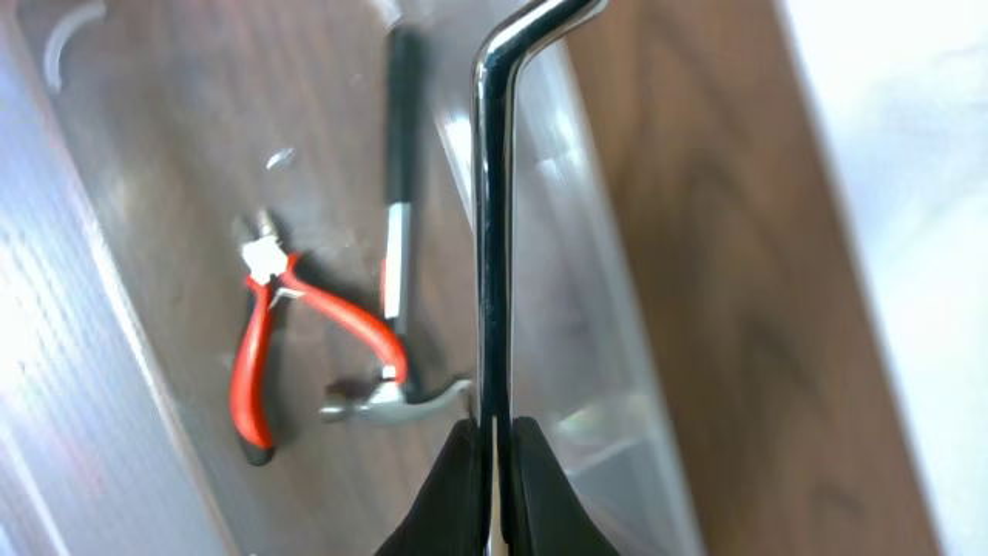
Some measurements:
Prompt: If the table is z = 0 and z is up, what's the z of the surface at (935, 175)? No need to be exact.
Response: around 62 mm

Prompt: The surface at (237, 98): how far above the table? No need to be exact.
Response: around 0 mm

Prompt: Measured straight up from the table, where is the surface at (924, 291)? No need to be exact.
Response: around 40 mm

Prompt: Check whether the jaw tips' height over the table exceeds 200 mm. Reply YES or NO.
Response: NO

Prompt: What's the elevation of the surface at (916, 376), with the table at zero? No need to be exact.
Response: around 19 mm

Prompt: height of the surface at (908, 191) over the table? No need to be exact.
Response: around 46 mm

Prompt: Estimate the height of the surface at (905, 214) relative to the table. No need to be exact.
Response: around 41 mm

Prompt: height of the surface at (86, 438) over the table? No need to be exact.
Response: around 0 mm

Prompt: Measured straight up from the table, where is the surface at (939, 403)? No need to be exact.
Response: around 29 mm

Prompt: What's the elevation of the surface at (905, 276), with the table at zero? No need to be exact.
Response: around 31 mm

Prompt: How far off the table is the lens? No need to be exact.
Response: around 249 mm

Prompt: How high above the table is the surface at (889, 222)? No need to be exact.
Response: around 31 mm

